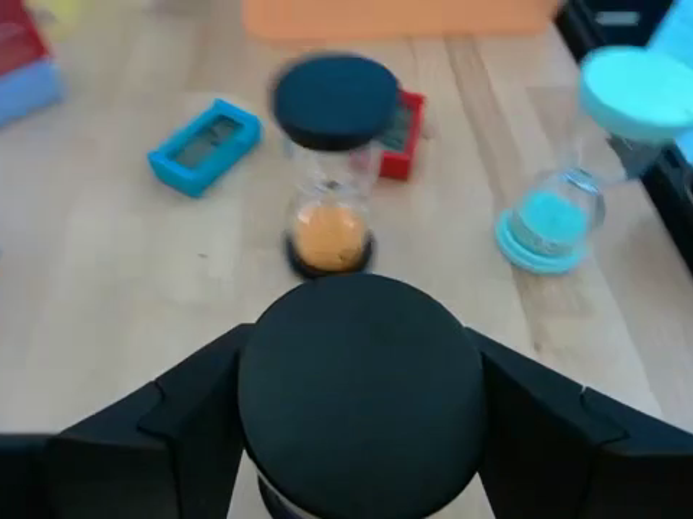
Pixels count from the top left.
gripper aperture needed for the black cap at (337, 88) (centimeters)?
Around 4.3cm

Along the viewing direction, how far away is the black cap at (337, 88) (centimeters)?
Around 16.3cm

